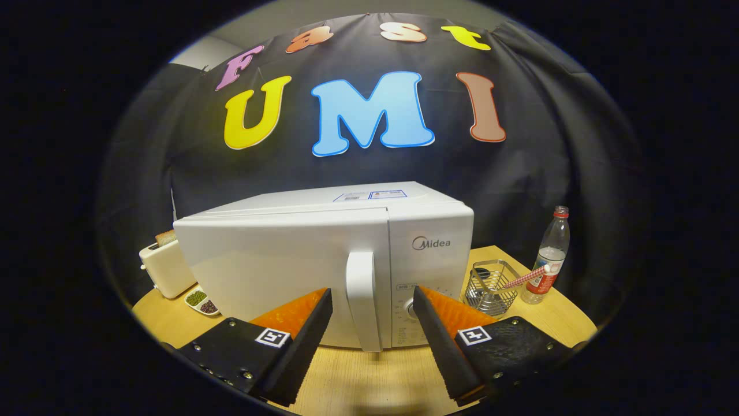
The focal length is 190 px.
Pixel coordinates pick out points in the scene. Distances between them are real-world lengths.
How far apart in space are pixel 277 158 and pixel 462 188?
55.2 centimetres

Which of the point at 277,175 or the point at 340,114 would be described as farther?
the point at 277,175

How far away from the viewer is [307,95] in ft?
1.457

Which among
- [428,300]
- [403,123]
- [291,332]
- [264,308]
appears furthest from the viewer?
[403,123]

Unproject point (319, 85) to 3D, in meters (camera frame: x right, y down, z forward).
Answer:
(-0.170, -0.458, 0.431)

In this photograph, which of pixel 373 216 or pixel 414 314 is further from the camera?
pixel 414 314

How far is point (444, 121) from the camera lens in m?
0.435

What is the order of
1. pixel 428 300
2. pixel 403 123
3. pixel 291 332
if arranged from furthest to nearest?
pixel 403 123, pixel 428 300, pixel 291 332

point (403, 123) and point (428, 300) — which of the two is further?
point (403, 123)

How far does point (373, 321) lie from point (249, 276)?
0.135 metres

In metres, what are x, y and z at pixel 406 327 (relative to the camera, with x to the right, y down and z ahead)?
(0.035, 0.142, 0.172)

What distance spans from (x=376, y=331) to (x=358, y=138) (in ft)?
1.611

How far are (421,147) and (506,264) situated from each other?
381 mm

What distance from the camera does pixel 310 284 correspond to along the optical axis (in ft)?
0.507

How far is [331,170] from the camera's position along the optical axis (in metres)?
0.505

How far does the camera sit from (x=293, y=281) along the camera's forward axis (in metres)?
0.155

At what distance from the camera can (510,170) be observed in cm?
43.9

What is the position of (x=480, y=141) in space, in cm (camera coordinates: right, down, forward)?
(30.2, -24.0, 44.0)

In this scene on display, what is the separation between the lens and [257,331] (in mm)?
63

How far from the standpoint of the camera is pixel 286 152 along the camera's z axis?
0.494m

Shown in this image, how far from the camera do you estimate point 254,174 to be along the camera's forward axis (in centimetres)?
50.8

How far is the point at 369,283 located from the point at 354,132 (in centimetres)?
46.9

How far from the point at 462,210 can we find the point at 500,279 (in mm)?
266
